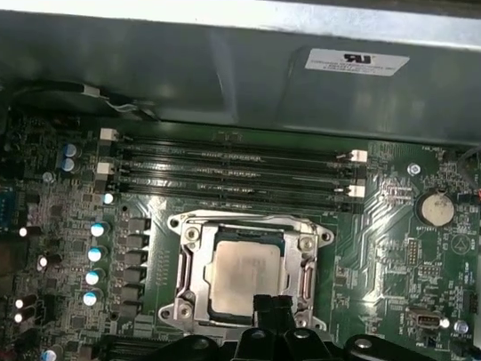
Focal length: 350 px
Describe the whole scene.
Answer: The view looks down on a green circuit board mounted in a metal computer case. A processor sits in a socket near the middle, with long dark memory slots above it and small round capacitors on the left. A black gripper is visible at the bottom edge, and a white label is stuck to the case wall at the top.
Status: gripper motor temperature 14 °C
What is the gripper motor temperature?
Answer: 14 °C
How about the coin battery at (435, 209), does it exceed 0.05 metres across?
Answer: No.
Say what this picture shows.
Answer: A computer motherboard sits inside a metal case, with a black gripper reaching in from the bottom.
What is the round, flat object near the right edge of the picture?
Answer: It is a coin cell battery.
